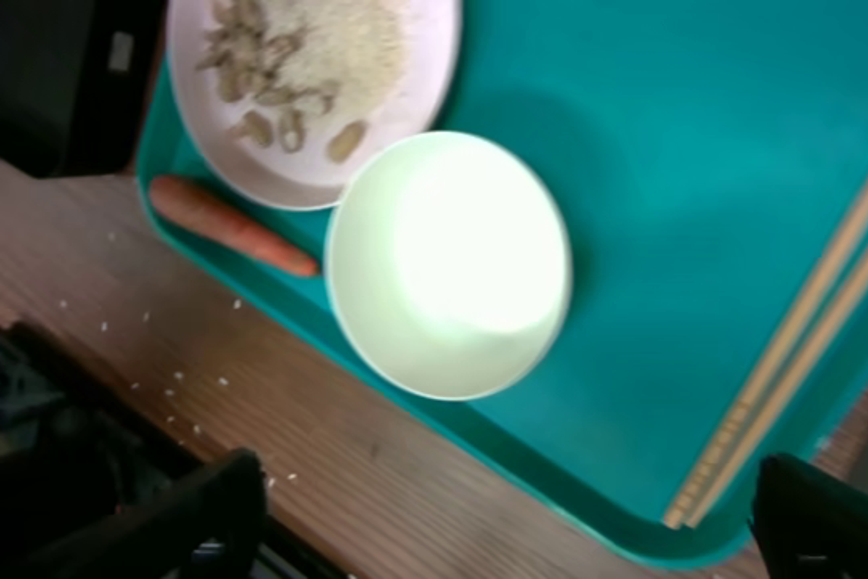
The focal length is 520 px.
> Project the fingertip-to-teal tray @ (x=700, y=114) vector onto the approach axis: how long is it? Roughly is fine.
18 centimeters
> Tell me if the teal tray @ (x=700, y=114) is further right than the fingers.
yes
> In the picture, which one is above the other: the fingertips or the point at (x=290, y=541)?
the fingertips
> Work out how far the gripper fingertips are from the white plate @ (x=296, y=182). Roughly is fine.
26 centimeters
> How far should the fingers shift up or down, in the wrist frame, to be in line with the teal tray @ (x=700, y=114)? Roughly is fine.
4 centimeters up
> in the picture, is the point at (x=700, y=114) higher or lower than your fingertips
higher
